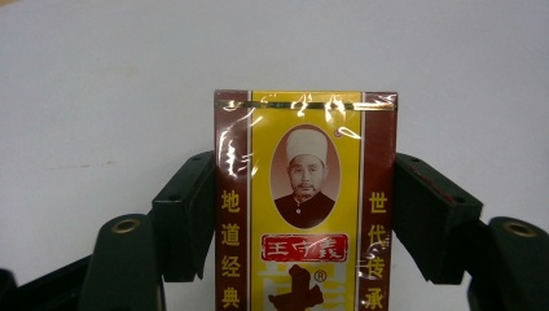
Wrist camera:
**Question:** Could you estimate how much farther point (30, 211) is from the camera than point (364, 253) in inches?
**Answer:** 2.6

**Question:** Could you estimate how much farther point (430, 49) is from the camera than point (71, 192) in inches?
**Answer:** 2.0

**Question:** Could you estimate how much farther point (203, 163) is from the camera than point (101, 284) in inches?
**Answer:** 1.4

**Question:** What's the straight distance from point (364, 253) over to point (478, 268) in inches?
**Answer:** 1.2

